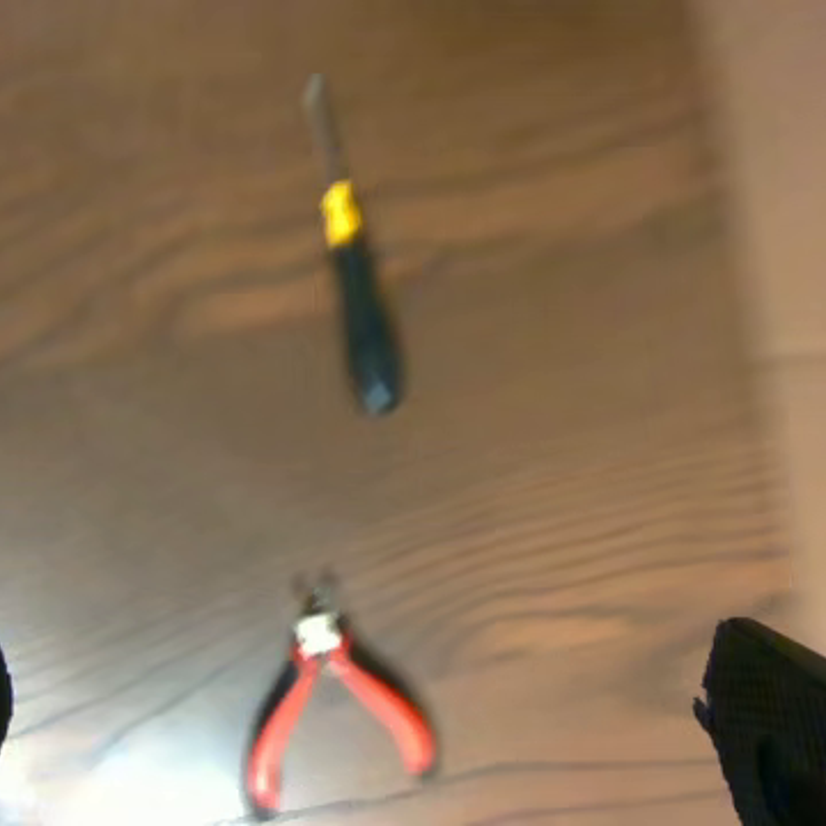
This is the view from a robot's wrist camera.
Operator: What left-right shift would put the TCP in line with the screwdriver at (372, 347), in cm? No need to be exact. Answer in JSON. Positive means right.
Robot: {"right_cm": 1}
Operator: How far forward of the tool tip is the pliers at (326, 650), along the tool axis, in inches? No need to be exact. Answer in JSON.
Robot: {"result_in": 7}
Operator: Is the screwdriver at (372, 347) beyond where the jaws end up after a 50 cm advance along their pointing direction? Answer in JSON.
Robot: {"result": false}
